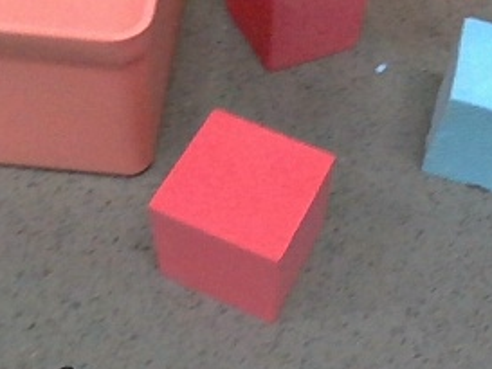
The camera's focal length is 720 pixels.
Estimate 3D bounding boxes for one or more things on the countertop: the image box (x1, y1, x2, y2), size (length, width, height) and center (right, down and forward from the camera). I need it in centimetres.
1. pink cube: [150, 110, 335, 322]; [6.2, 6.1, 5.9]; [0.0, 1.9, 32.3] cm

